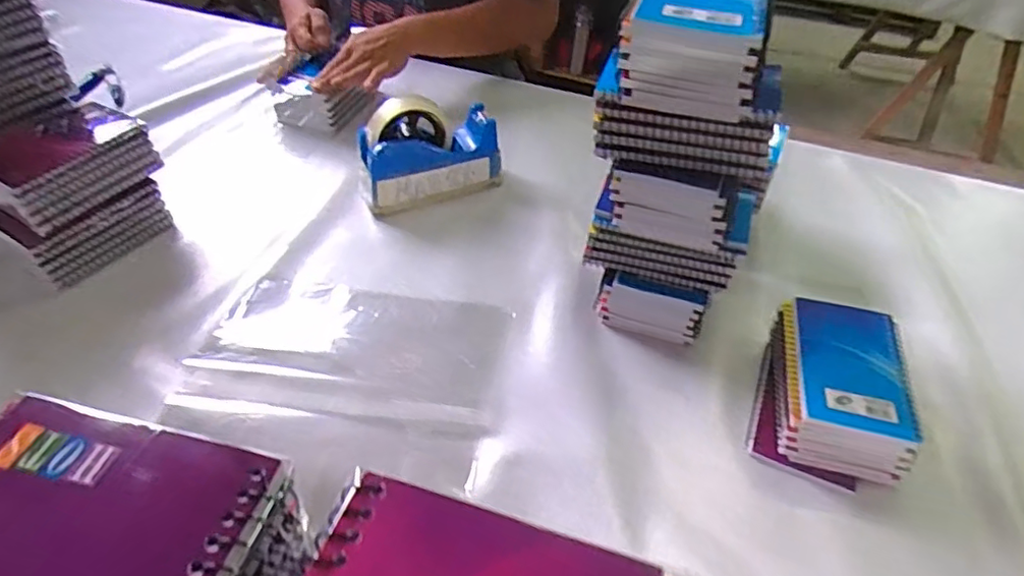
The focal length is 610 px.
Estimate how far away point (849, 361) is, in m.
0.488
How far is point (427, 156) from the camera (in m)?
0.659
